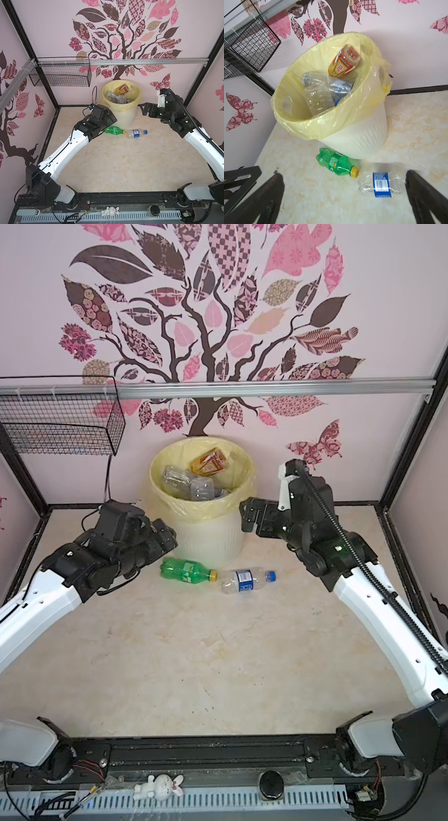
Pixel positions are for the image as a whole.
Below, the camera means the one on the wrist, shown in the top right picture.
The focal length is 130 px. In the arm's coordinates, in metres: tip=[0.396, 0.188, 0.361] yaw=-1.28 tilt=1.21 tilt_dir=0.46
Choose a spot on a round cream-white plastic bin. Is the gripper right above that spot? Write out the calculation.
Round cream-white plastic bin: pixel (360, 139)
Spot straight below the gripper: (395, 209)
Error right in the image ≈ -0.035 m
Error up in the image ≈ 0.122 m
Image right, in the arm's axes = (cos(yaw), sin(yaw)) = (cos(-1.28), sin(-1.28)) = (0.287, -0.958)
Image up, in the arm's axes = (-sin(yaw), cos(yaw)) = (0.958, 0.287)
Move = error right * image right + error up * image up = -0.035 * (0.287, -0.958) + 0.122 * (0.958, 0.287) = (0.107, 0.069) m
Target = tip + move = (0.396, 0.188) + (0.107, 0.069) = (0.503, 0.257) m
Length of the move = sqrt(0.107^2 + 0.069^2) = 0.127 m
Lined up (within 0.02 m)? 0.127 >= 0.02, so no
